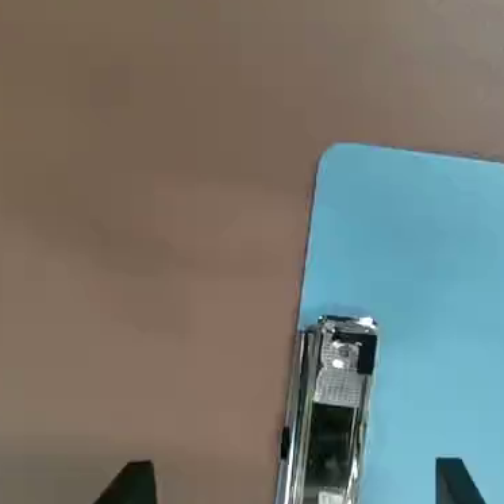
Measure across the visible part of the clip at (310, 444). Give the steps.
Actual size ≈ 3.0 cm
Edges: (282, 441), (363, 452)
Size in the image = √((363 - 282)² + (452 - 441)²) = 82 px
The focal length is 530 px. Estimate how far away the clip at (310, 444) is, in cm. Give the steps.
Depth = focal length × actual size / size in the image = 530 × 3.0 / 82 = 19.4 cm
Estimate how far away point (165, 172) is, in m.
0.188
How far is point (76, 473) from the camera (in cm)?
19.7
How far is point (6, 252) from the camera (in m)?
0.190
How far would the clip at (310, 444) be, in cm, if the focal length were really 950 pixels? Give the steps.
Depth = focal length × actual size / size in the image = 950 × 3.0 / 82 = 34.8 cm
